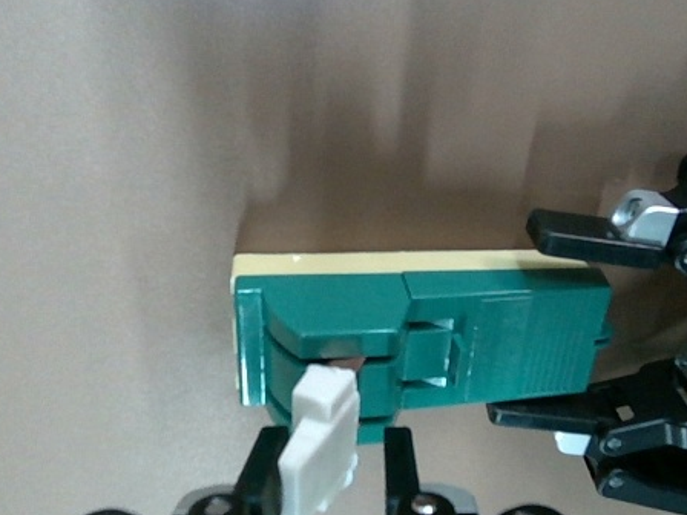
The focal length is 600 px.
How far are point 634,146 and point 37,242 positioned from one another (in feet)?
0.644

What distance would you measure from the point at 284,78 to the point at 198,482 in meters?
0.160

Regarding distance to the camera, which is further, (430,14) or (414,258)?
(414,258)

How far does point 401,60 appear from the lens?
0.575 ft

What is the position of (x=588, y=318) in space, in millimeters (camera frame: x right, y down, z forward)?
(79, 20, 188)

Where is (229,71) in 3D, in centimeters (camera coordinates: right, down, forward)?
(-3.3, -5.4, 17.2)

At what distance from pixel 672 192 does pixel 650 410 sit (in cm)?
7.6

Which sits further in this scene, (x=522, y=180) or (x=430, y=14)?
(x=522, y=180)

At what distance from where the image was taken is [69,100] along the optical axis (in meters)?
0.171

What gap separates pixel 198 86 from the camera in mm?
173

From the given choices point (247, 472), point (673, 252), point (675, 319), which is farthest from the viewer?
point (675, 319)

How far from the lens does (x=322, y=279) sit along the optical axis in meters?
0.183

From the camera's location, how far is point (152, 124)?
176 millimetres

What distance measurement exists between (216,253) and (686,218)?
0.144 meters

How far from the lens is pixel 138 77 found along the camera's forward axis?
17.0 cm

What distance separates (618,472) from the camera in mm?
206

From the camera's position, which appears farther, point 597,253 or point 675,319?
point 675,319

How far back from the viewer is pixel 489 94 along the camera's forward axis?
18.2 centimetres

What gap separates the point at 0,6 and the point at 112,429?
14.5 cm

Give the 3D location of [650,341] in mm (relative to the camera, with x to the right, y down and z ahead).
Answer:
(124, 34, 233)

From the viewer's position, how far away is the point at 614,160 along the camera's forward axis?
19.7 cm

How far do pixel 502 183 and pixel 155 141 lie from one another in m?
0.111

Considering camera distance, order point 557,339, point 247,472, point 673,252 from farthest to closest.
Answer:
point 557,339 → point 673,252 → point 247,472
